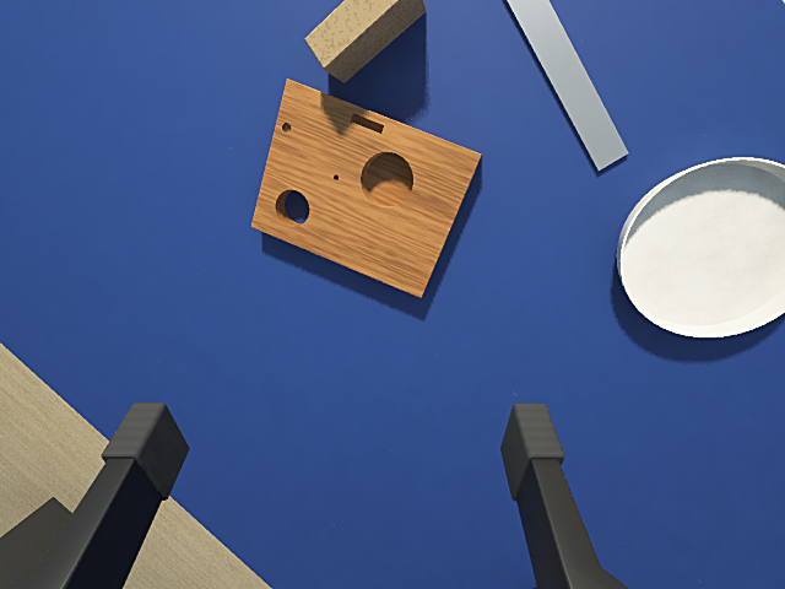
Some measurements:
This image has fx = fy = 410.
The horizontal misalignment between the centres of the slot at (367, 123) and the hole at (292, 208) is 3.3 in.
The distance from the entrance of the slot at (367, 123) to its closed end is 0.2 in.
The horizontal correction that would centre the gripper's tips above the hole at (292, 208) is 4.3 in.
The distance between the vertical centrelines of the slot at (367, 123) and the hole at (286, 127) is 2.4 in.
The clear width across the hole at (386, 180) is 1.5 in.
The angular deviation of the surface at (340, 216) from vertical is 90 degrees.
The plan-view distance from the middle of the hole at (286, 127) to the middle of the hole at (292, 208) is 2.2 in.
